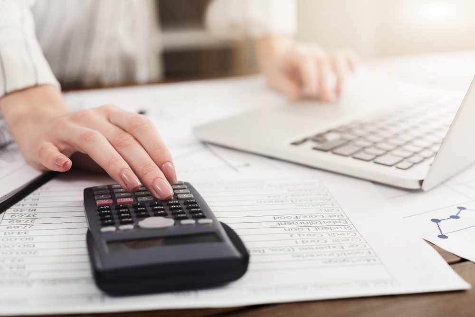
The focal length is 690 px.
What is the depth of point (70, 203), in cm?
46.6
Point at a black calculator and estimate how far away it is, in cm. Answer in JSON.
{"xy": [158, 242], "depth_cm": 37.8}
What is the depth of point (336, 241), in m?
0.414
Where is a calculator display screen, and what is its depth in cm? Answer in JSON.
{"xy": [161, 242], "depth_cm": 37.8}
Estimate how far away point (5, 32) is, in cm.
59.0
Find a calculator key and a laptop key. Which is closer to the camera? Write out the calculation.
Calculator key: at (156, 223), depth ≈ 39.6 cm
Laptop key: at (329, 145), depth ≈ 54.8 cm
Comparison: 39.6 < 54.8
Answer: calculator key
